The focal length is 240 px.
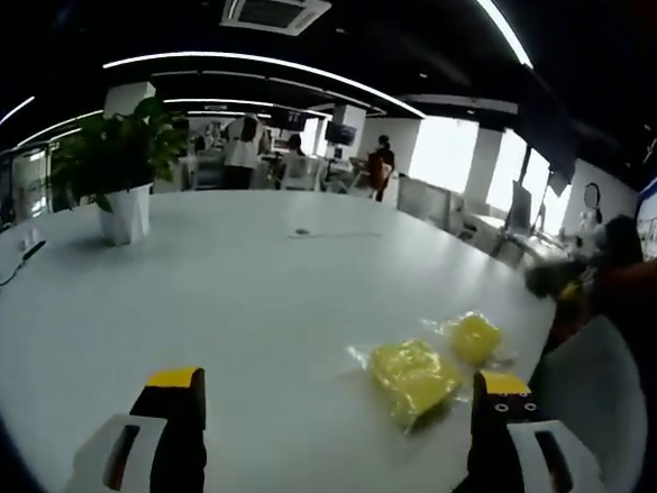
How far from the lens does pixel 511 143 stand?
10.698 feet

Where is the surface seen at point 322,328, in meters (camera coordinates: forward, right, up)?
(0.302, -0.008, -0.108)

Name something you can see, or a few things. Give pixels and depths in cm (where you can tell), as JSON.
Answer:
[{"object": "squarish yellow silicone block", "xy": [413, 374], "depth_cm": 19.7}, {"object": "large white oval table", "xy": [248, 272], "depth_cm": 39.9}, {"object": "smaller rounder yellow silicone block", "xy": [474, 337], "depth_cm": 26.3}, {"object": "white pot", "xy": [127, 217]}]

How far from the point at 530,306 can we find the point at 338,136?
3606mm

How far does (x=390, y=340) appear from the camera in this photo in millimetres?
298

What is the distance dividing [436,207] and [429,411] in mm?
1580

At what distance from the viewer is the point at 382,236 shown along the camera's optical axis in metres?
0.719

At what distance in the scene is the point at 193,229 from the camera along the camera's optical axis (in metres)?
0.528

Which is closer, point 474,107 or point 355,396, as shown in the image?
point 355,396

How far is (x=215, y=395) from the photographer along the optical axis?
0.176m

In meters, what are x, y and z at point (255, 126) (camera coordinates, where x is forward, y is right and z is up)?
(2.325, -0.820, 1.345)

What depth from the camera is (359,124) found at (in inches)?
229.46

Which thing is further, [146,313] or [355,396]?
[146,313]

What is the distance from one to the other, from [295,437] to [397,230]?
0.745 meters

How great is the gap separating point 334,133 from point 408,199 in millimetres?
2442

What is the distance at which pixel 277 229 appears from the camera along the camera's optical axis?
0.620 meters

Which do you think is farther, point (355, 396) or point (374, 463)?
point (355, 396)

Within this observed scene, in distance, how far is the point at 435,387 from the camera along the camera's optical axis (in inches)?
7.23
